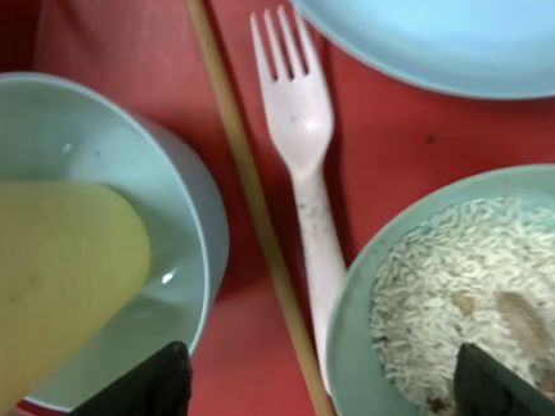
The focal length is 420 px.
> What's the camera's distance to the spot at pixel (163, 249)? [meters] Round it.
approximately 0.19 m
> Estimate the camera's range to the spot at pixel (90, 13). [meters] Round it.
approximately 0.18 m
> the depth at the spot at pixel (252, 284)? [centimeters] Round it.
approximately 18 cm
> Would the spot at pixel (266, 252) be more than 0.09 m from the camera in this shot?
yes
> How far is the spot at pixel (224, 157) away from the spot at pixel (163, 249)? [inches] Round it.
approximately 2 in
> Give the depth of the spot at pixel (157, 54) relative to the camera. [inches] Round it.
approximately 7 in
